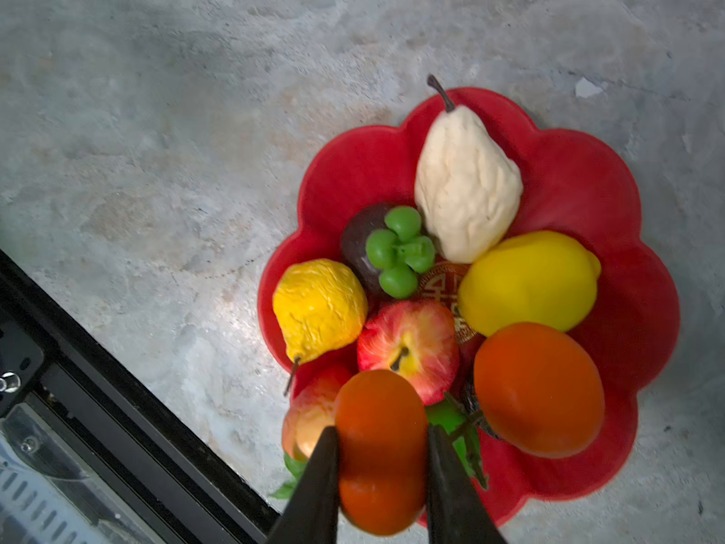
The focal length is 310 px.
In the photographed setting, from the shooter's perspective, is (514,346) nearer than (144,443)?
Yes

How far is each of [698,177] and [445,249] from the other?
0.711 feet

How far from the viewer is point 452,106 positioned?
15.8 cm

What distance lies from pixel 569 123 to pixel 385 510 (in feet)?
0.893

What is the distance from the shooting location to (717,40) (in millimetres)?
216

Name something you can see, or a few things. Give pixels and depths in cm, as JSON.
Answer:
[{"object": "red bowl", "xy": [594, 197], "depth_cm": 18.6}]

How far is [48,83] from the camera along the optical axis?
0.272m

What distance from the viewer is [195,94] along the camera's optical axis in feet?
0.848

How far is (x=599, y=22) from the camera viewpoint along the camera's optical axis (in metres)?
0.225

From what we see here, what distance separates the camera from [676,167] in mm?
219

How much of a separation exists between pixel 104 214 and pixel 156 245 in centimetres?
5.0

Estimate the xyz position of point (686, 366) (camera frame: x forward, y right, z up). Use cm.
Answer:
(21.7, 24.7, -6.7)

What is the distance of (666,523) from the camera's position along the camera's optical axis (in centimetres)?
21.8

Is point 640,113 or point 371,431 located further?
point 640,113

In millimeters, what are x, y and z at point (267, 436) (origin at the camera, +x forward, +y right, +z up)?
(250, -75, -123)

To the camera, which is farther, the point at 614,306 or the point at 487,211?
the point at 614,306

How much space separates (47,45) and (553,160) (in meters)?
0.409

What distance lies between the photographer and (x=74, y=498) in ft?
0.860
